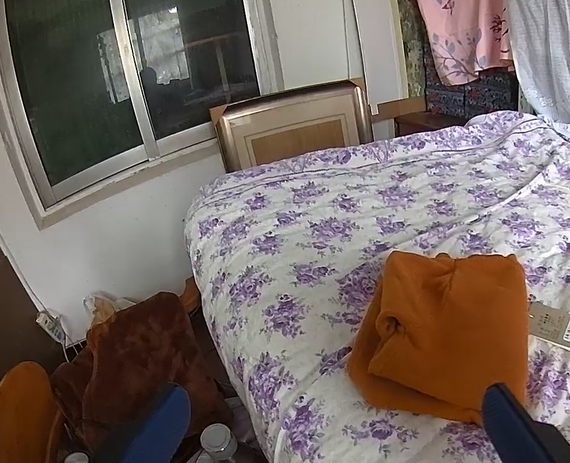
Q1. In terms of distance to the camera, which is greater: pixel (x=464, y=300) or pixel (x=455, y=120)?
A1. Pixel (x=455, y=120).

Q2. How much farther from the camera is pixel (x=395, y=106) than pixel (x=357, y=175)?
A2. 0.82 m.

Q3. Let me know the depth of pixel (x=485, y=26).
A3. 0.96 m.

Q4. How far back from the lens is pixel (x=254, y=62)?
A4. 1.45 m.

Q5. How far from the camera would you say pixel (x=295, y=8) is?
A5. 1.28 m.

